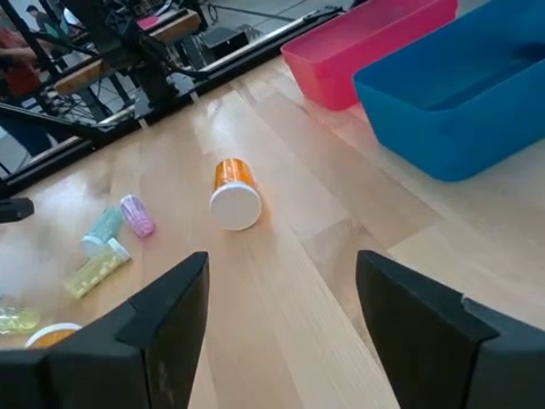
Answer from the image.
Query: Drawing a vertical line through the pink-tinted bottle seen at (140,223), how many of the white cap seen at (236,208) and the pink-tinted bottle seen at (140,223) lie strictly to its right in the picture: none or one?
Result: One
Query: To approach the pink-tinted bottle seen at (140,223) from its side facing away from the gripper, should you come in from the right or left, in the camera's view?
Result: Left
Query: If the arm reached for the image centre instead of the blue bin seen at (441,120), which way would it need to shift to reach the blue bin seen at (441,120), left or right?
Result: Right
